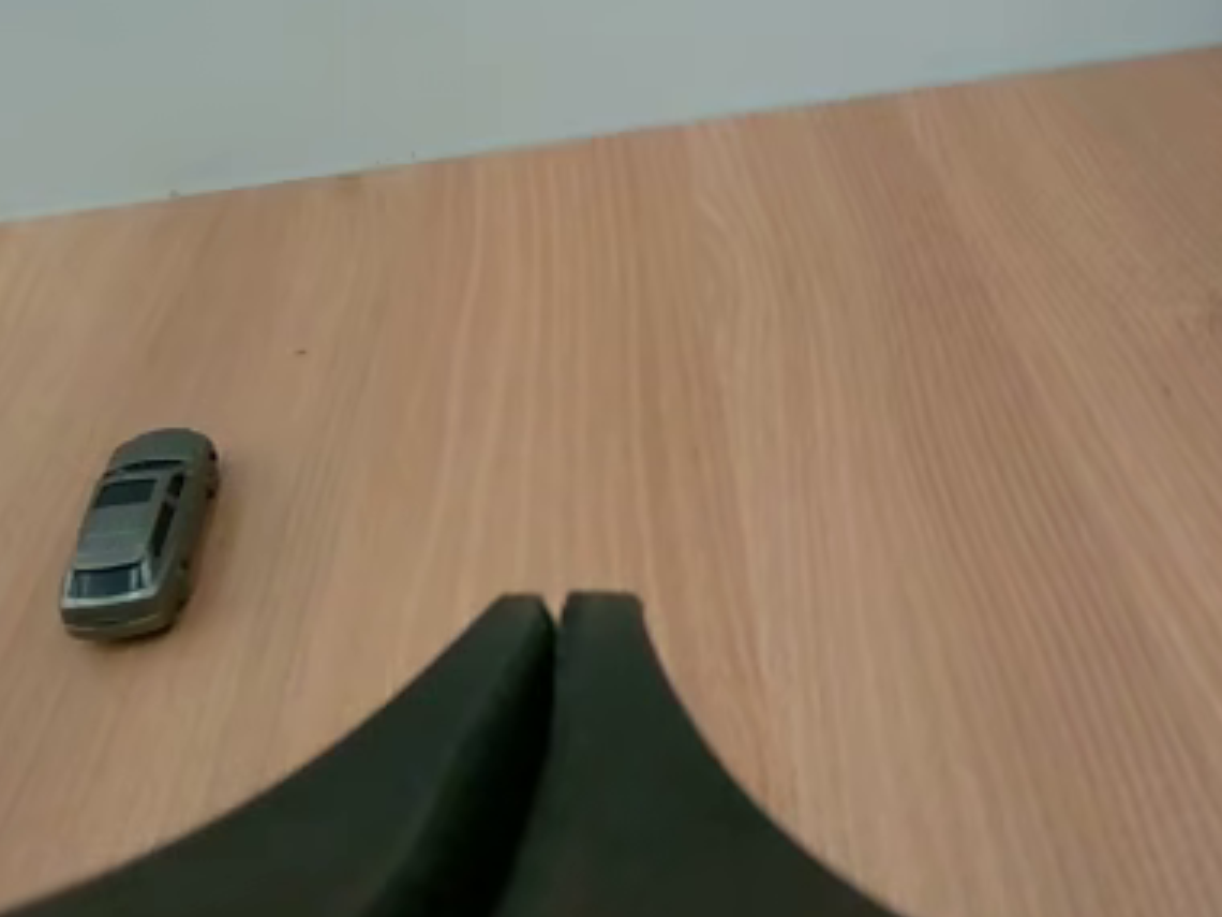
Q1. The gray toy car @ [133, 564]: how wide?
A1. Something like 2.7 cm.

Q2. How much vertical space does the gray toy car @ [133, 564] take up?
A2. Its top is 2.2 cm up.

